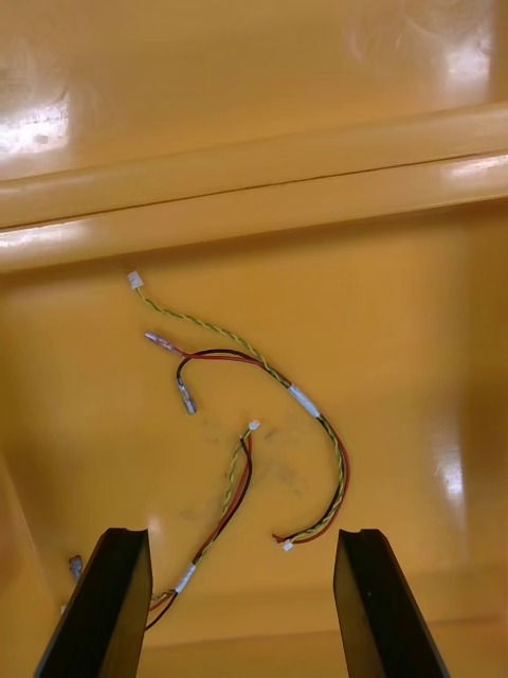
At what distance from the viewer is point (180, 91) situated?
0.19 metres

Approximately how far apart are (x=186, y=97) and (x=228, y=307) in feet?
0.33

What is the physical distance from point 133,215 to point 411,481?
0.706 ft

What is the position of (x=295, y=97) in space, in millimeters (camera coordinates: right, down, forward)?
(24, -111, 192)

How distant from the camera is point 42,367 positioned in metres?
0.23

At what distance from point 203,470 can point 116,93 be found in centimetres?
20.3

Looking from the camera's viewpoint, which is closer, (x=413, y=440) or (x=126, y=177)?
(x=126, y=177)

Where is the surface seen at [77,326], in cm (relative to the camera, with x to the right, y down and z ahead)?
(-9.0, -0.6, 22.5)

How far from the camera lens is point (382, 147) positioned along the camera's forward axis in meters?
0.14

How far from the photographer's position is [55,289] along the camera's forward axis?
21.9cm

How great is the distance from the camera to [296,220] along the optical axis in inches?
5.75

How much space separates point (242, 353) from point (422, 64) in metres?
0.16

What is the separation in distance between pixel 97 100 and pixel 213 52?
0.06m

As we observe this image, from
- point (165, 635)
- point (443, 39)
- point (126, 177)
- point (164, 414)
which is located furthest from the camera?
point (165, 635)

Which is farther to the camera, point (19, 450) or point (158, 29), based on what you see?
point (19, 450)

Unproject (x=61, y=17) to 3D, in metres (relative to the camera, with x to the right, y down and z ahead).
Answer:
(-0.082, -0.143, 0.185)

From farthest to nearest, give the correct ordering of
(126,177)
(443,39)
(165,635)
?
(165,635) > (443,39) > (126,177)

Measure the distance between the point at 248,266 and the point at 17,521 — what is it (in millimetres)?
213

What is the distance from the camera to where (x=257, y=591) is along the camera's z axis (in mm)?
273

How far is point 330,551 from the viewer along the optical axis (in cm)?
26.3

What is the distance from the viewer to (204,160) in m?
0.14

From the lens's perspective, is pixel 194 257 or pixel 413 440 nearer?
pixel 194 257

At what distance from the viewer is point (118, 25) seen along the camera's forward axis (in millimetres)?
185
